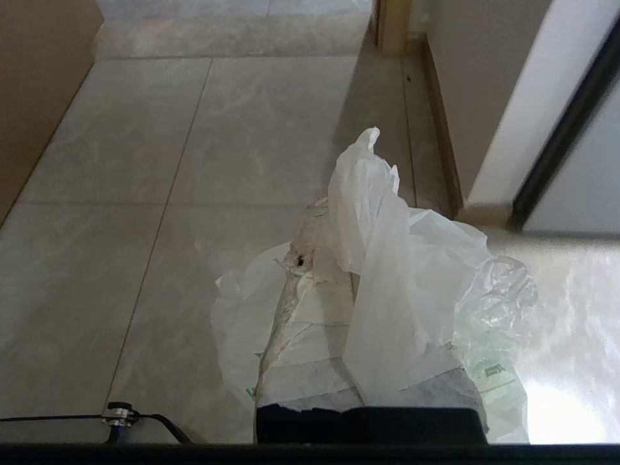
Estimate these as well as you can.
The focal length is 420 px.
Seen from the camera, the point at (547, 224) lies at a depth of 0.875 meters.
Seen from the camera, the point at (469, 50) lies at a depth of 0.867 meters.
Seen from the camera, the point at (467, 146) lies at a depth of 0.878 meters.
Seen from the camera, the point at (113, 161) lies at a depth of 1.121 meters.
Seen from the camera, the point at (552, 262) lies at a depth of 0.882 meters.
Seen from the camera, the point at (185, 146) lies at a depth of 1.138 meters.
